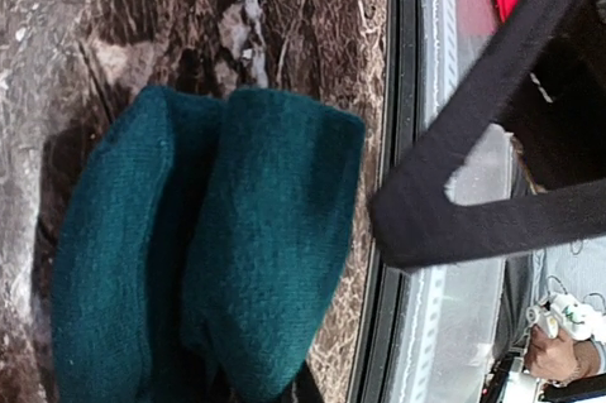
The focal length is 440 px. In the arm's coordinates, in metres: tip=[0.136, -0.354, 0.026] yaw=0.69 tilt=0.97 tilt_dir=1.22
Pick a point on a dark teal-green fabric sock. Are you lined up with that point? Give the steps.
Dark teal-green fabric sock: pixel (130, 385)
Where the gripper would land if it went straight down: (212, 356)
Gap right in the picture ≈ -0.032 m
Gap up in the picture ≈ 0.008 m (measured in the arm's xy plane; from this camera angle, the point appears below the landing spot)
Picture right, in the arm's axes = (cos(yaw), sin(yaw)) = (cos(0.69), sin(0.69)) = (0.771, 0.637)
Picture up, in the arm's axes = (-sin(yaw), cos(yaw)) = (-0.637, 0.771)
Move = gap right × picture right + gap up × picture up = -0.032 × (0.771, 0.637) + 0.008 × (-0.637, 0.771) = (-0.030, -0.014) m
New position = tip + move = (0.136, -0.354) + (-0.030, -0.014) = (0.106, -0.368) m
Length of the move = √((-0.030)² + (-0.014)²) = 0.033 m
Lined up (within 0.02 m)? 0.033 ≥ 0.02, so no
